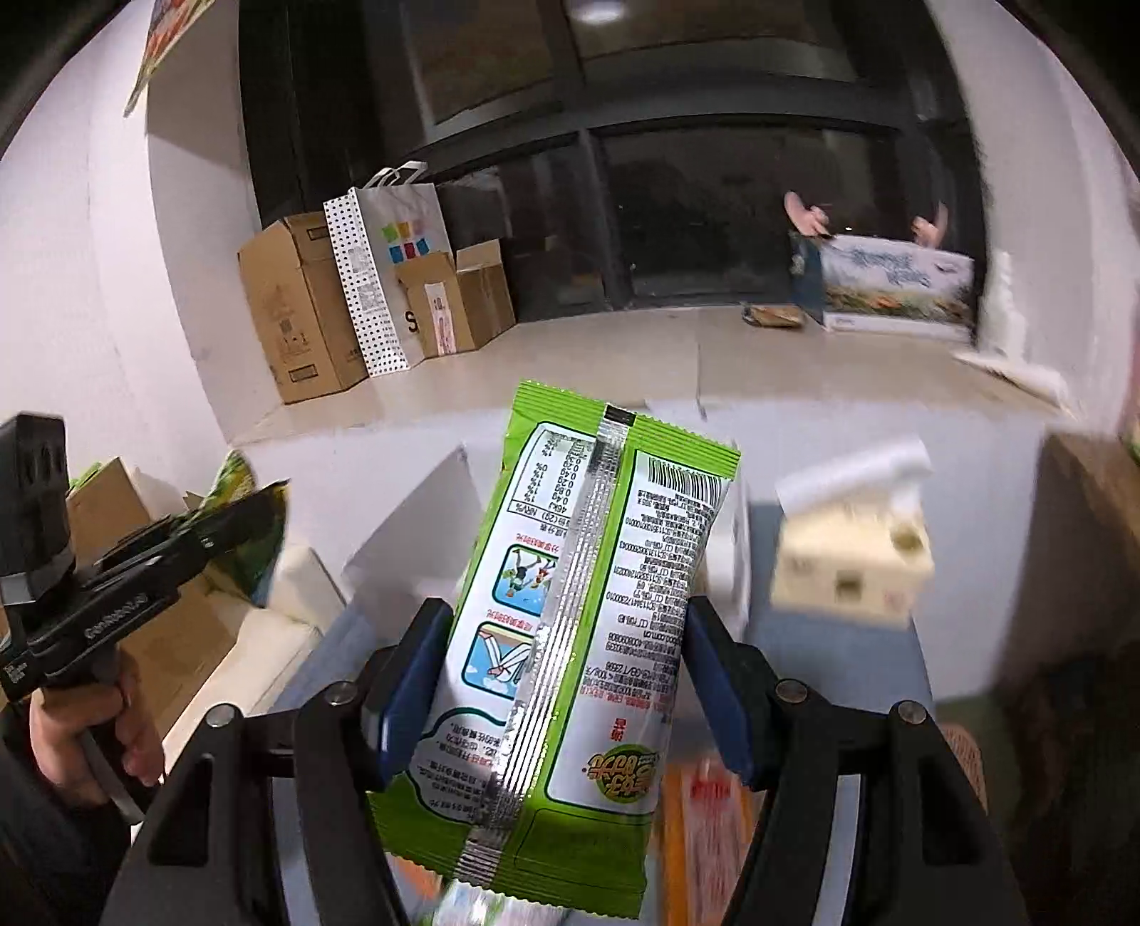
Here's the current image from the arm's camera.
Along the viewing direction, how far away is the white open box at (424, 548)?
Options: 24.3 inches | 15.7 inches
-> 15.7 inches
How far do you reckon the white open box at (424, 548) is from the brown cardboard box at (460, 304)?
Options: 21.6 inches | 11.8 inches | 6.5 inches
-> 21.6 inches
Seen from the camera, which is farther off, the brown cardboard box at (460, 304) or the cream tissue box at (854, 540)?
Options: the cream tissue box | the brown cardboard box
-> the brown cardboard box
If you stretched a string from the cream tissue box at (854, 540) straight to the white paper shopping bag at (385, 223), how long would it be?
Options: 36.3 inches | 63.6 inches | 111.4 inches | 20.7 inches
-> 36.3 inches
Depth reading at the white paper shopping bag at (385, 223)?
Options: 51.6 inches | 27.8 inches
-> 27.8 inches
